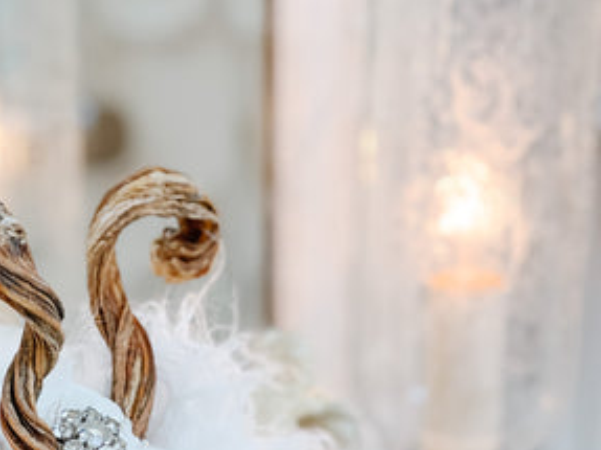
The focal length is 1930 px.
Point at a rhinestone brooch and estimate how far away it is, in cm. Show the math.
Pixel: (88, 436)
Edge pixels: (55, 430), (126, 446)
Size in pixels = sqrt((126 - 55)^2 + (446 - 430)^2) = 73 px
Actual size ≈ 2.7 cm
Distance from the camera = focal length * actual size / size in pixels = 1930 * 2.7 / 73 = 71.4 cm
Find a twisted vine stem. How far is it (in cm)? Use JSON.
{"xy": [40, 338], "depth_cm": 69.9}
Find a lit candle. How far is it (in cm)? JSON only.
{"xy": [465, 325], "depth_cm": 109.4}
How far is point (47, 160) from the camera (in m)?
1.54
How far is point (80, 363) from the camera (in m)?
0.79
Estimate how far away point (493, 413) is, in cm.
111.1
